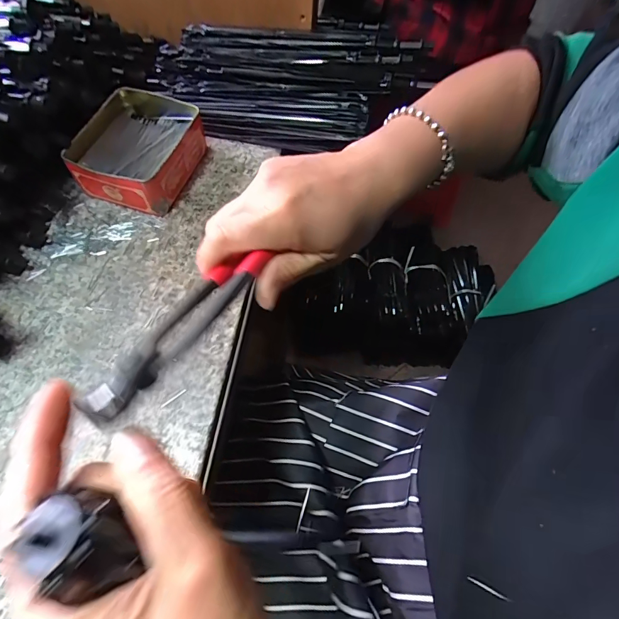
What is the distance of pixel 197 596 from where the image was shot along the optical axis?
0.118 metres

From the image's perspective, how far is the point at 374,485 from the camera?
38.7 cm

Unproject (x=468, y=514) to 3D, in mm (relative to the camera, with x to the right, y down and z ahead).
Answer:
(101, 130, 241)

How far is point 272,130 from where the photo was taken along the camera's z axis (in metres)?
0.445

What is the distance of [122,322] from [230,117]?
273mm

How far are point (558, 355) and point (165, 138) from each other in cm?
41.5

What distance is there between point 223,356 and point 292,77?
336 millimetres

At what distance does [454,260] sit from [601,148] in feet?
3.304

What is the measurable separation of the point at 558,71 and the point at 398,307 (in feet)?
2.383

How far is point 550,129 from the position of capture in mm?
285

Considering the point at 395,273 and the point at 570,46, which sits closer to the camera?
the point at 570,46

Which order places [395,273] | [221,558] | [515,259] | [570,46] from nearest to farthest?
[221,558] < [570,46] < [395,273] < [515,259]

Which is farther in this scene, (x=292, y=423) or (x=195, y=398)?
(x=292, y=423)

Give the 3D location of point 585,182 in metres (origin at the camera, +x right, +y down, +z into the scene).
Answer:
(0.184, -0.085, 0.255)

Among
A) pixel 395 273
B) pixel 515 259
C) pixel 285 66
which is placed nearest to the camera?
pixel 285 66

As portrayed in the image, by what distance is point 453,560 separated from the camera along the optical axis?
247 mm

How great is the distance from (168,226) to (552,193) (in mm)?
344

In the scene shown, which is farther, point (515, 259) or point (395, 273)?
point (515, 259)

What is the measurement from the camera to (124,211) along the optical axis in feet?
1.298

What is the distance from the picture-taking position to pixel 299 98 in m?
0.447

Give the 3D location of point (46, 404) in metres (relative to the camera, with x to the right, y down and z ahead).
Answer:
(-0.096, 0.035, 0.139)

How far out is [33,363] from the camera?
1.050 feet

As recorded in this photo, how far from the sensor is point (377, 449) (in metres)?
0.438
